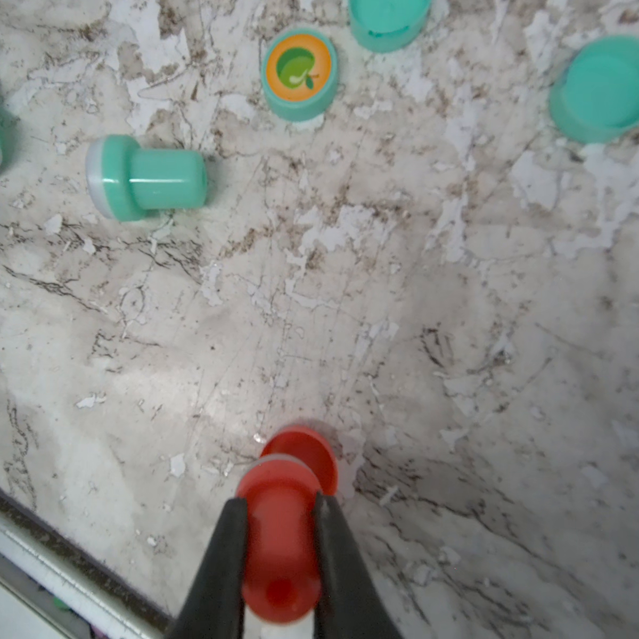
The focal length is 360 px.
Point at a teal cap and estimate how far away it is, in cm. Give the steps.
Location: (607, 94)
Opposite edges: (585, 46), (629, 129)
Apparent size = sqrt((629 - 585)**2 + (129 - 46)**2) = 94 px
Physical size ~ 2.6 cm
Distance = focal length * physical size / apparent size = 360 * 2.6 / 94 = 10.0 cm
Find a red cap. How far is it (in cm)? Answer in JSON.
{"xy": [273, 587], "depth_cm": 7.3}
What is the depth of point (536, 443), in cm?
10.9
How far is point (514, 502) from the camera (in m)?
0.11
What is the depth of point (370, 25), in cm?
12.0
